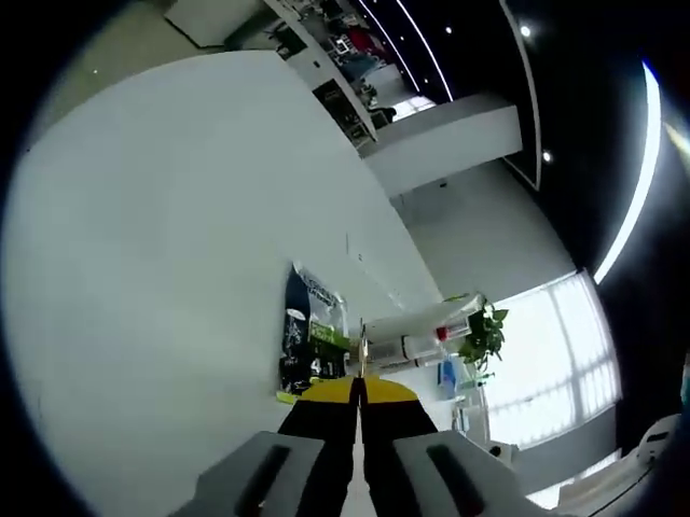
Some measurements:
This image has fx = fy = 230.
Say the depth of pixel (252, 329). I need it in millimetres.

Around 181 mm

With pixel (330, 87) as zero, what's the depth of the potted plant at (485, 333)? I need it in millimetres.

Around -1476 mm

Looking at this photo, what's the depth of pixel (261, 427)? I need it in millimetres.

Around 144 mm

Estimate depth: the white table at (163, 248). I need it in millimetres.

Around 124 mm

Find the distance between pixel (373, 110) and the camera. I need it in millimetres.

Around 3381 mm

